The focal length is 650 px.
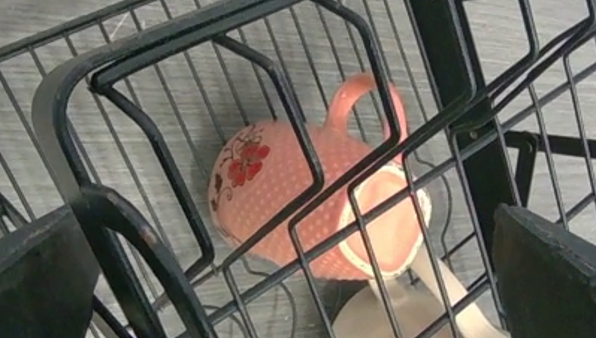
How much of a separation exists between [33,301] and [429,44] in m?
0.360

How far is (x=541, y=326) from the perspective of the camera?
0.119 m

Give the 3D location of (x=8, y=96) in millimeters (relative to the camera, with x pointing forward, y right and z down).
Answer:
(319, -143, -36)

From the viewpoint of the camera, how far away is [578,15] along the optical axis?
0.548 m

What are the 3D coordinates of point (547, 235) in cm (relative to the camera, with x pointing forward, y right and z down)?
(11.7, 4.6, 1.2)

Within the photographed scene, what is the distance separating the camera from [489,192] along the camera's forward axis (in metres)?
0.423

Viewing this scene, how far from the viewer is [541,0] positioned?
52.2 cm

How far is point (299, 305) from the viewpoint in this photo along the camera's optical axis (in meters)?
0.412

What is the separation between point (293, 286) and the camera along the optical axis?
407 mm

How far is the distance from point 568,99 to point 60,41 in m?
0.421

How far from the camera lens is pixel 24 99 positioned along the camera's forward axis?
12.71 inches

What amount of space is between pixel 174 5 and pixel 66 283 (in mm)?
257

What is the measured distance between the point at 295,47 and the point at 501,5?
0.195m

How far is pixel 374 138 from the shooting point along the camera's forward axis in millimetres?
441

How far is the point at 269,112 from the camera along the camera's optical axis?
39.6 cm

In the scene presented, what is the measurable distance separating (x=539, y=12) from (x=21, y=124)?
40.6cm

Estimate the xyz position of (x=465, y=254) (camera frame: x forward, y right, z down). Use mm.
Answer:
(503, 130, 66)
